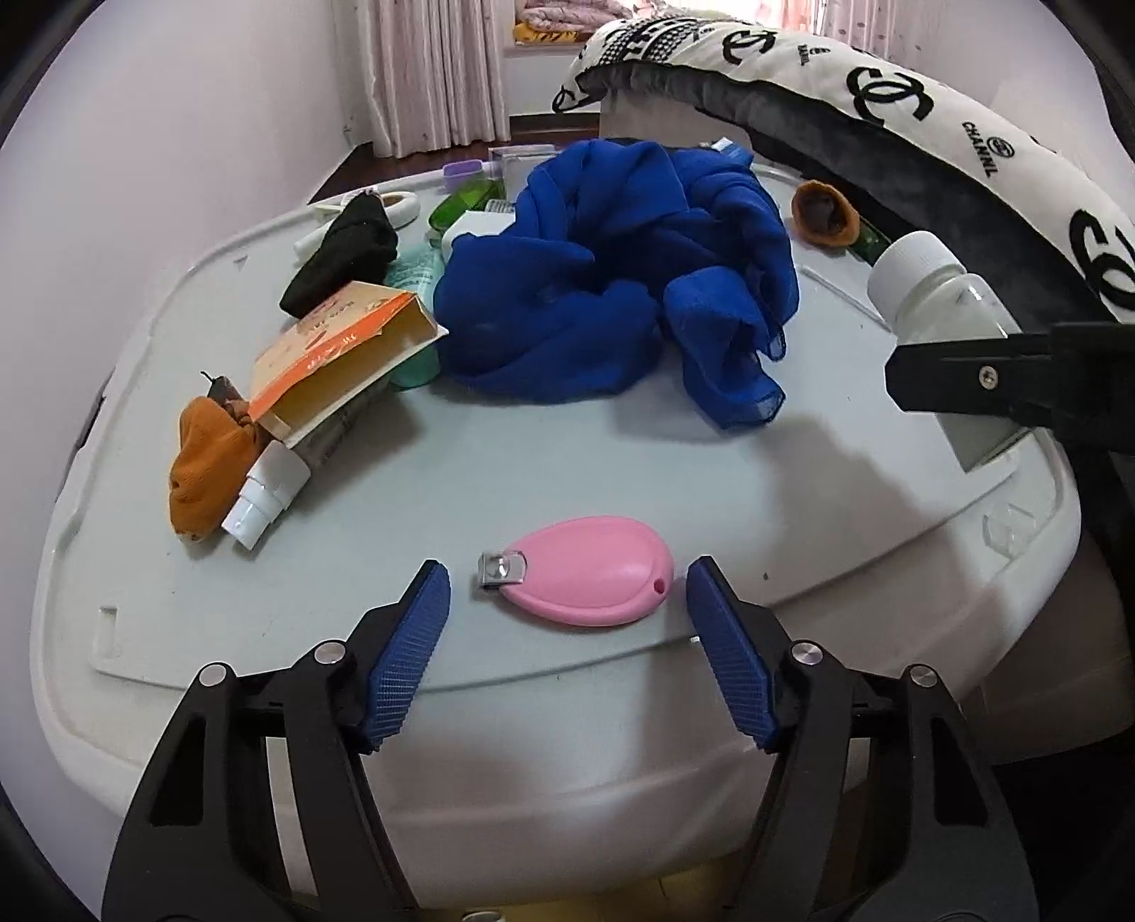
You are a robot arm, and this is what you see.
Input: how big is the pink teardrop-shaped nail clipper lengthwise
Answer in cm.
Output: 5.4
